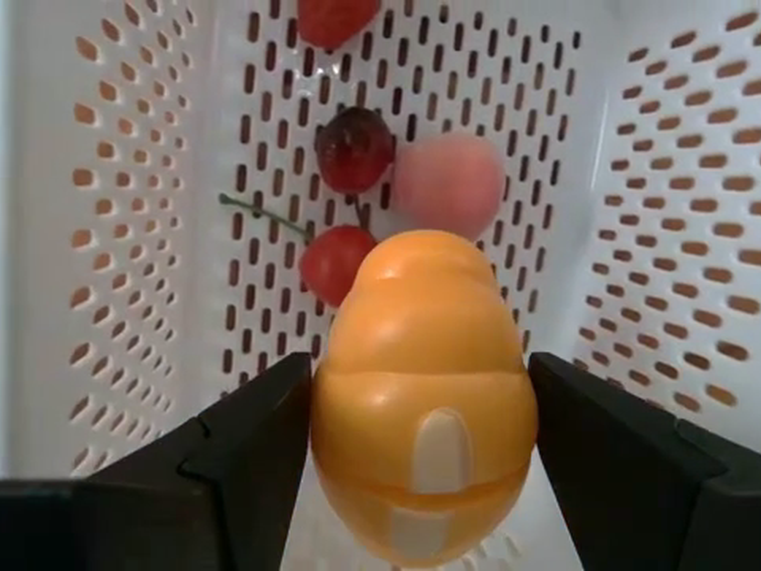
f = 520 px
**Suppose a robot drags the tupperware a little to the right. Relative to the image, is that toward the centre or away from the centre?**
away from the centre

**If depth keying removed only the more distant of the orange toy fruit seen at (417,389) and the tupperware, would the tupperware stay in the picture?**
no

**If the robot must leave behind whichever item appears nearer the bottom of the photo, which of the orange toy fruit seen at (417,389) or the tupperware does it take?**
the tupperware

**Reading the image from its left edge, does the orange toy fruit seen at (417,389) come later than the tupperware?**
no

**Using screen coordinates where y increases downward, is the dy needed to move a cursor from the tupperware to the orange toy fruit seen at (417,389) positive or negative?**
positive

